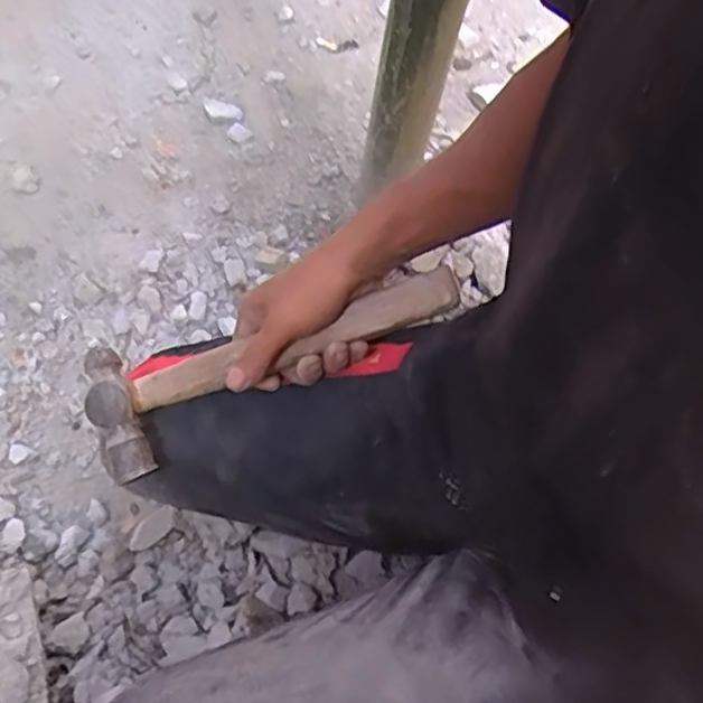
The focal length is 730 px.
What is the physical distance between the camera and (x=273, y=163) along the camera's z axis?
3.066 feet

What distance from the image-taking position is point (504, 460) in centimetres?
43.8

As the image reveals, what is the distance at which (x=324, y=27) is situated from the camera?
39.98 inches

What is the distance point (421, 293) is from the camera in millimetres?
527

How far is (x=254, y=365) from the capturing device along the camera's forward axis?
0.520 m

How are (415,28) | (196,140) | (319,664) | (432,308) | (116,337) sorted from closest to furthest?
(319,664)
(432,308)
(415,28)
(116,337)
(196,140)

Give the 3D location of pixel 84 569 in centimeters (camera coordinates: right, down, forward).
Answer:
(-26.2, 21.4, 71.9)

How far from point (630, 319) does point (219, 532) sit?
1.615 ft

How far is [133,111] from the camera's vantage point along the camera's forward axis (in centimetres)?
95.2

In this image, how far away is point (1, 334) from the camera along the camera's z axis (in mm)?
824

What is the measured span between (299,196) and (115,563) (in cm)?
47.4

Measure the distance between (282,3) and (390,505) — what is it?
0.790 metres

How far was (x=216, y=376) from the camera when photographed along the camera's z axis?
0.543 metres

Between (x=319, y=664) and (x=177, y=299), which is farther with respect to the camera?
(x=177, y=299)

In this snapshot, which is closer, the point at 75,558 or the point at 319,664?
the point at 319,664

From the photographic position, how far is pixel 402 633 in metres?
0.365

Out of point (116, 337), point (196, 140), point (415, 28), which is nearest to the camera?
point (415, 28)

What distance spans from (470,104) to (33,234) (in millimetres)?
606

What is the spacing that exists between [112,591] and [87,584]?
0.029 m

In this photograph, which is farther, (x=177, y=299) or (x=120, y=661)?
(x=177, y=299)

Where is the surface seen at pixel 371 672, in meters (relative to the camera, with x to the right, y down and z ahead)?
(0.009, 0.147, 0.336)

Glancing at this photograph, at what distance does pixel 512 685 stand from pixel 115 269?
66.5 centimetres

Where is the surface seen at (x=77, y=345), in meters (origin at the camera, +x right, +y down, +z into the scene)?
(-0.305, -0.007, 0.817)
